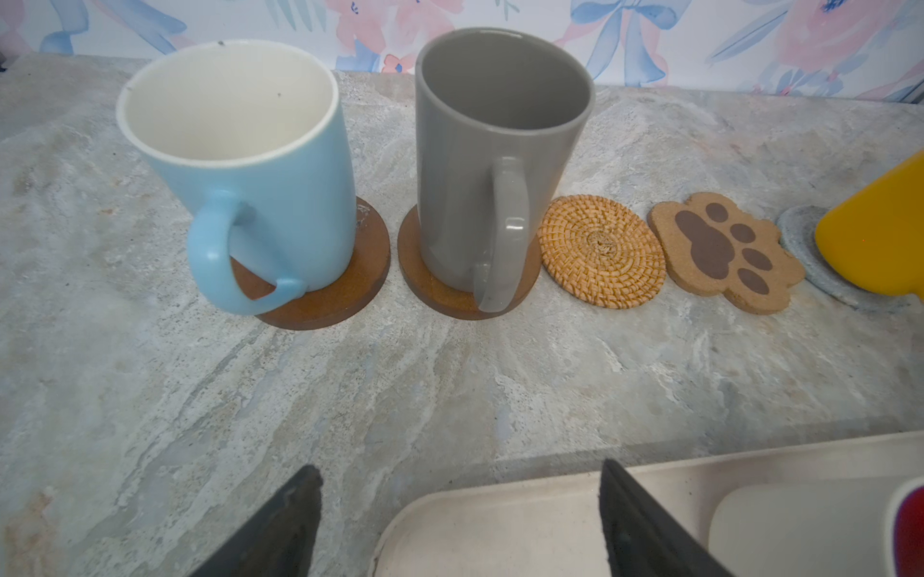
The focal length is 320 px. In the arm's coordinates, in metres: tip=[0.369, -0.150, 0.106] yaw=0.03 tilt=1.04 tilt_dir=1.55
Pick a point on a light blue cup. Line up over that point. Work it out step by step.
Light blue cup: at (229, 113)
Going straight down, the gripper lands at: (438, 498)
Offset right in the image ≈ -0.113 m
Offset up in the image ≈ 0.157 m
Image right, in the arm's axes = (cos(yaw), sin(yaw)) = (cos(0.03), sin(0.03)) = (1.000, 0.030)
Image up, in the arm's axes = (-sin(yaw), cos(yaw)) = (-0.030, 1.000)
Move = offset right * image right + offset up * image up = -0.113 * (1.000, 0.030) + 0.157 * (-0.030, 1.000) = (-0.118, 0.154) m
Goal = tip + move = (0.369, -0.150) + (-0.118, 0.154) = (0.251, 0.004) m
Distance to move = sqrt((-0.118)^2 + 0.154^2) = 0.194 m
Lined up already (within 0.02 m)? 0.194 >= 0.02, so no
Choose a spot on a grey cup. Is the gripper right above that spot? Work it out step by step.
Grey cup: at (505, 91)
Going straight down, the gripper lands at: (438, 498)
Offset right in the image ≈ 0.030 m
Offset up in the image ≈ 0.179 m
Image right, in the arm's axes = (cos(yaw), sin(yaw)) = (cos(0.03), sin(0.03)) = (1.000, 0.030)
Image up, in the arm's axes = (-sin(yaw), cos(yaw)) = (-0.030, 1.000)
Move = offset right * image right + offset up * image up = 0.030 * (1.000, 0.030) + 0.179 * (-0.030, 1.000) = (0.025, 0.180) m
Goal = tip + move = (0.369, -0.150) + (0.025, 0.180) = (0.394, 0.030) m
Distance to move = sqrt(0.025^2 + 0.180^2) = 0.182 m
Lined up (within 0.02 m)? 0.182 >= 0.02, so no
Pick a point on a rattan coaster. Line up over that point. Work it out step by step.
Rattan coaster: at (601, 247)
Going straight down, the gripper lands at: (438, 498)
Offset right in the image ≈ 0.130 m
Offset up in the image ≈ 0.163 m
Image right, in the arm's axes = (cos(yaw), sin(yaw)) = (cos(0.03), sin(0.03)) = (1.000, 0.030)
Image up, in the arm's axes = (-sin(yaw), cos(yaw)) = (-0.030, 1.000)
Move = offset right * image right + offset up * image up = 0.130 * (1.000, 0.030) + 0.163 * (-0.030, 1.000) = (0.125, 0.167) m
Goal = tip + move = (0.369, -0.150) + (0.125, 0.167) = (0.494, 0.017) m
Distance to move = sqrt(0.125^2 + 0.167^2) = 0.209 m
Lined up already (within 0.02 m)? 0.209 >= 0.02, so no
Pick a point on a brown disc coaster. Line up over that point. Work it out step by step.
Brown disc coaster: at (328, 305)
Going straight down, the gripper lands at: (438, 498)
Offset right in the image ≈ -0.072 m
Offset up in the image ≈ 0.101 m
Image right, in the arm's axes = (cos(yaw), sin(yaw)) = (cos(0.03), sin(0.03)) = (1.000, 0.030)
Image up, in the arm's axes = (-sin(yaw), cos(yaw)) = (-0.030, 1.000)
Move = offset right * image right + offset up * image up = -0.072 * (1.000, 0.030) + 0.101 * (-0.030, 1.000) = (-0.075, 0.099) m
Goal = tip + move = (0.369, -0.150) + (-0.075, 0.099) = (0.294, -0.051) m
Distance to move = sqrt((-0.075)^2 + 0.099^2) = 0.124 m
Lined up already (within 0.02 m)? 0.124 >= 0.02, so no
